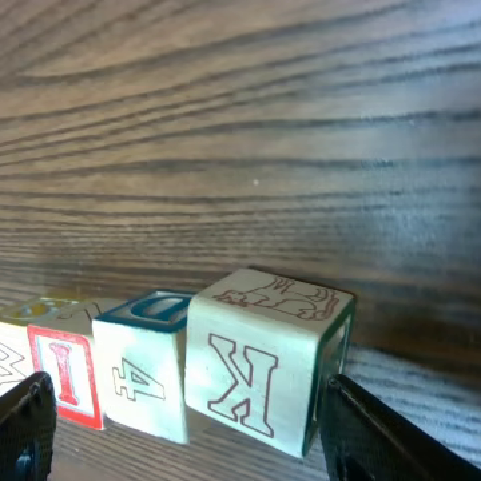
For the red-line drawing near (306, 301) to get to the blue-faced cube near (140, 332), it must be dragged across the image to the left.
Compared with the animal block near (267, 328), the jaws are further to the left in the image.
